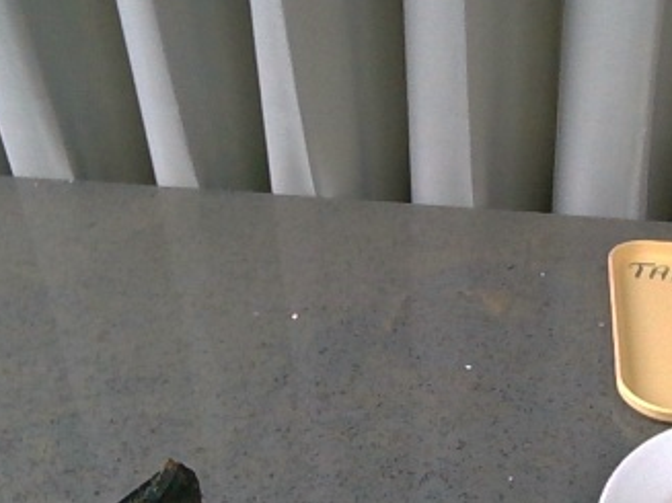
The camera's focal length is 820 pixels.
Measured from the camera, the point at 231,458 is 466 mm away.
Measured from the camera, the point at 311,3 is 679 mm away.
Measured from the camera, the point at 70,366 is 563 mm away.
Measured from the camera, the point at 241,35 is 749 mm away.
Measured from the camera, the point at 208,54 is 760 mm away.
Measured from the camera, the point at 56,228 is 766 mm away.
